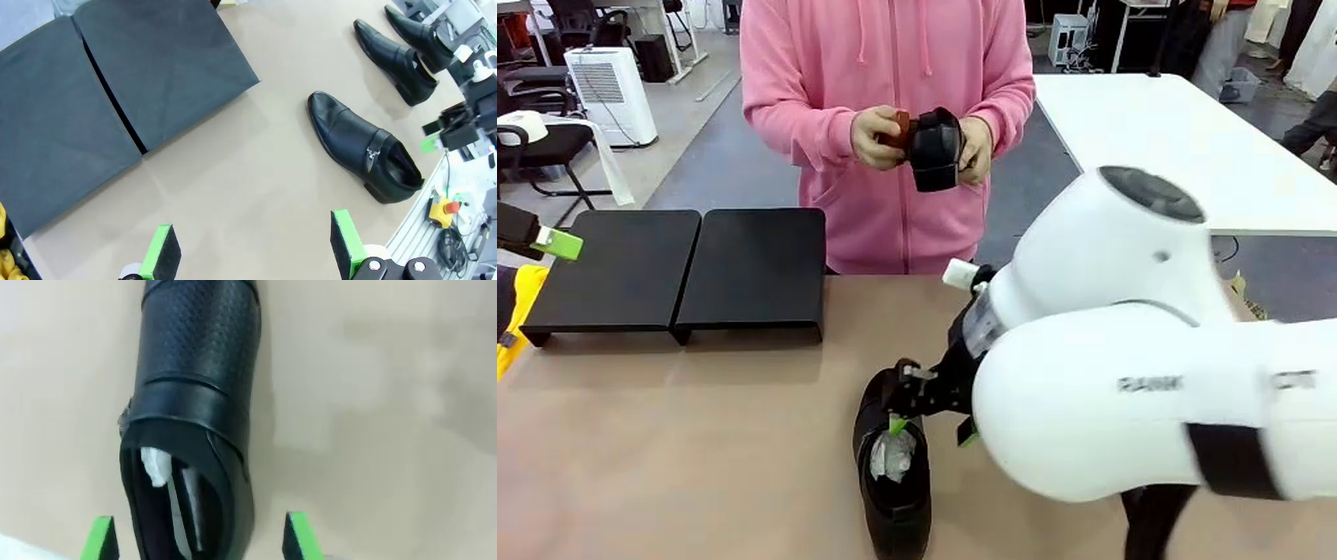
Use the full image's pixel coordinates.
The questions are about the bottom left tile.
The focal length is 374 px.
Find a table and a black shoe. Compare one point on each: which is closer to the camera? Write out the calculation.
Table: at (401, 374), depth ≈ 22.4 cm
Black shoe: at (195, 374), depth ≈ 20.3 cm
Comparison: 20.3 < 22.4
Closer to the camera: black shoe
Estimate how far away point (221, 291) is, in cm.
21.4
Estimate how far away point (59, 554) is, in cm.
37.9
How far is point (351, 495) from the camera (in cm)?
25.3
